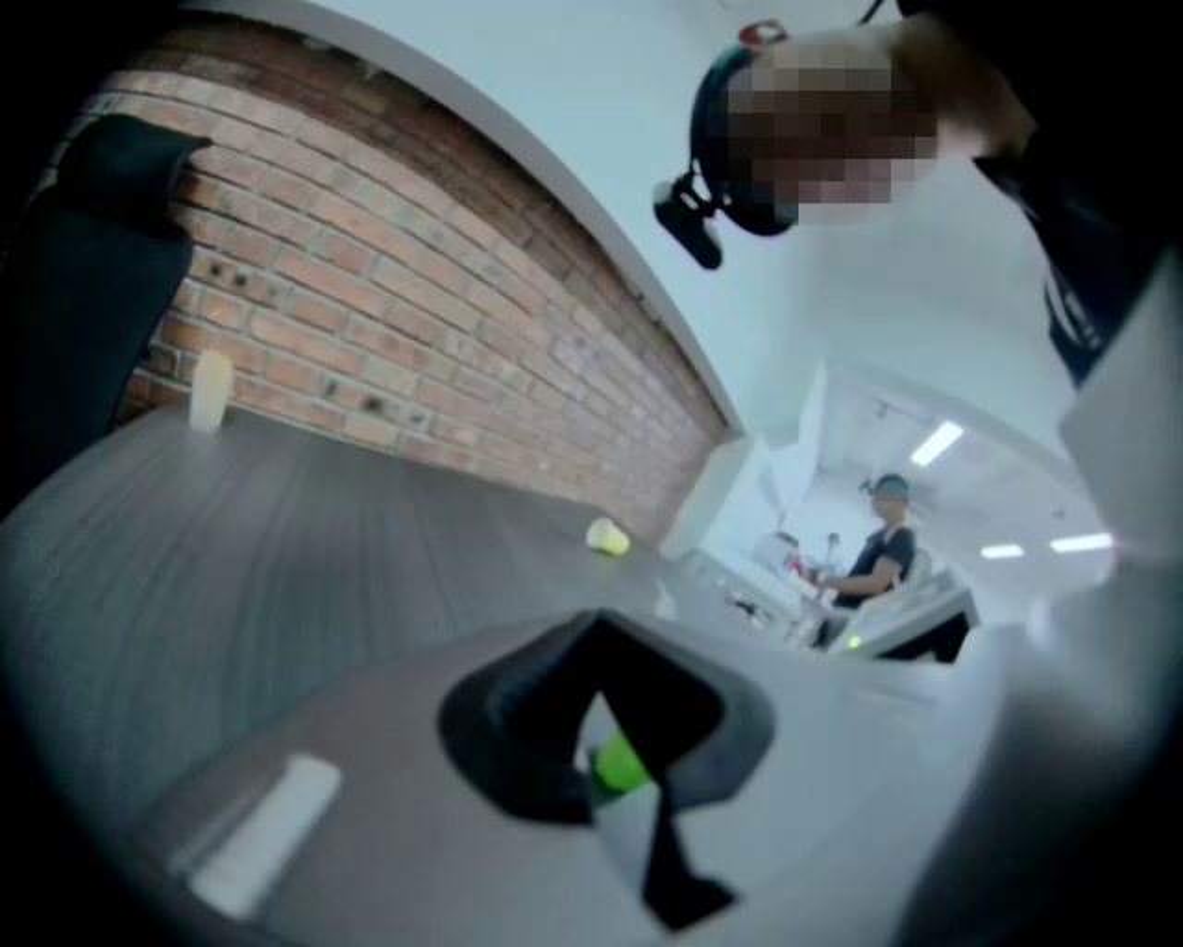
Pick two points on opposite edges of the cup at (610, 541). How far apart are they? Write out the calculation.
True size: about 10.4 cm
Endpoints: (591, 525), (624, 554)
Size in pixels = sqrt((624 - 591)^2 + (554 - 525)^2) = 44 px
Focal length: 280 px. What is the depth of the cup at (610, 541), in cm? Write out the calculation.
Distance from the camera = focal length * true size / size in pixels = 280 * 10.4 / 44 = 66.2 cm
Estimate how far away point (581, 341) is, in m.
0.69
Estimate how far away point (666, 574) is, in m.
0.71
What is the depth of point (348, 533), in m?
0.26
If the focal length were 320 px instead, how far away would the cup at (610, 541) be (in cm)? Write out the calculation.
Distance from the camera = focal length * true size / size in pixels = 320 * 10.4 / 44 = 75.6 cm
